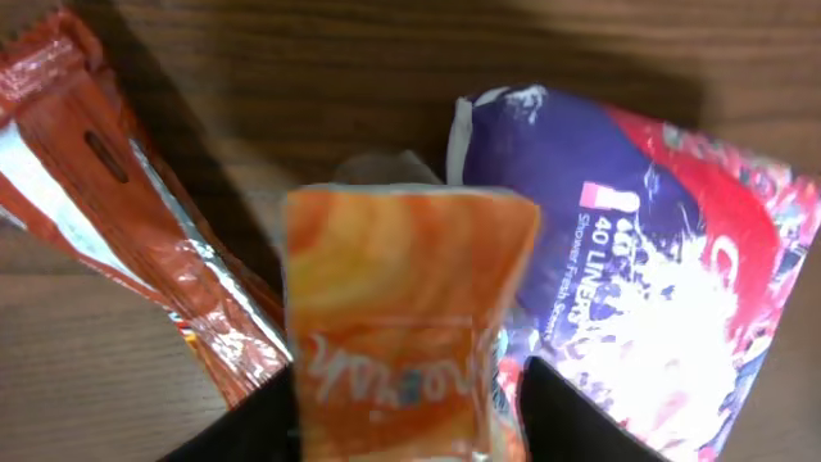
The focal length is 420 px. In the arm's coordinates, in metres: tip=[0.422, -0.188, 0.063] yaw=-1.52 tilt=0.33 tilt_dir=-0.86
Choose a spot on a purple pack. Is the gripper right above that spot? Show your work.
Purple pack: pixel (642, 258)
Where the gripper would land: (408, 378)
Gap right in the image: about 0.062 m
Gap up in the image: about 0.023 m
Image right, in the arm's axes = (cos(yaw), sin(yaw)) = (cos(-1.52), sin(-1.52)) = (0.051, -0.999)
Image up, in the arm's axes = (-sin(yaw), cos(yaw)) = (0.999, 0.051)
Move = gap right * image right + gap up * image up = 0.062 * (0.051, -0.999) + 0.023 * (0.999, 0.051) = (0.026, -0.061) m
Goal = tip + move = (0.422, -0.188) + (0.026, -0.061) = (0.448, -0.249) m
Length of the move = sqrt(0.026^2 + (-0.061)^2) = 0.066 m
Lined up (within 0.02 m)? 0.066 >= 0.02, so no
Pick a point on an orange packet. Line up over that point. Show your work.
Orange packet: pixel (404, 308)
Where the gripper would land: (408, 378)
Gap right in the image: about -0.005 m
Gap up in the image: about 0.025 m
Image right, in the arm's axes = (cos(yaw), sin(yaw)) = (cos(-1.52), sin(-1.52)) = (0.051, -0.999)
Image up, in the arm's axes = (-sin(yaw), cos(yaw)) = (0.999, 0.051)
Move = gap right * image right + gap up * image up = -0.005 * (0.051, -0.999) + 0.025 * (0.999, 0.051) = (0.025, 0.006) m
Goal = tip + move = (0.422, -0.188) + (0.025, 0.006) = (0.447, -0.182) m
Length of the move = sqrt(0.025^2 + 0.006^2) = 0.026 m
Lined up already (within 0.02 m)? 0.026 >= 0.02, so no
